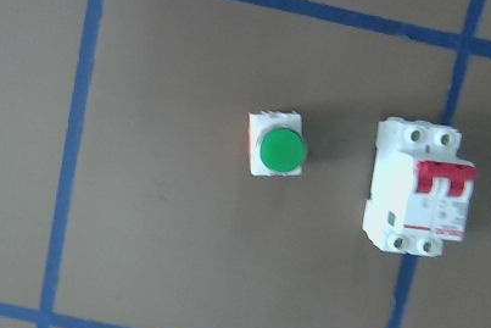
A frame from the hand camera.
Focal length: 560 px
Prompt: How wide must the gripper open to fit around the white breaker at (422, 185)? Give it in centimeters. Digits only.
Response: 6.1

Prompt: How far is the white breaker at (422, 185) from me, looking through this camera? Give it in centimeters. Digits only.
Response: 34.7

